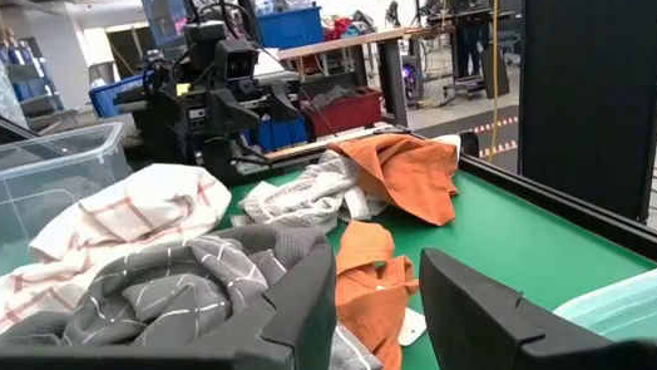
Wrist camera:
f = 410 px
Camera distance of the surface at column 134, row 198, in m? 0.510 meters.
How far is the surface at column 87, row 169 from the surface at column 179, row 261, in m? Best guess: 0.259 meters.
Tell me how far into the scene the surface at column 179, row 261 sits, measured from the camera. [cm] 35.6 centimeters from the camera.
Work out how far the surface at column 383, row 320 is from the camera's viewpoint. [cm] The surface at column 383, row 320 sits about 31.7 centimeters away.
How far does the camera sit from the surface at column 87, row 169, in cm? The camera is 52.4 centimeters from the surface at column 87, row 169.
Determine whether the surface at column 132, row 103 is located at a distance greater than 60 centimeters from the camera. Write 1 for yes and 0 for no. 1
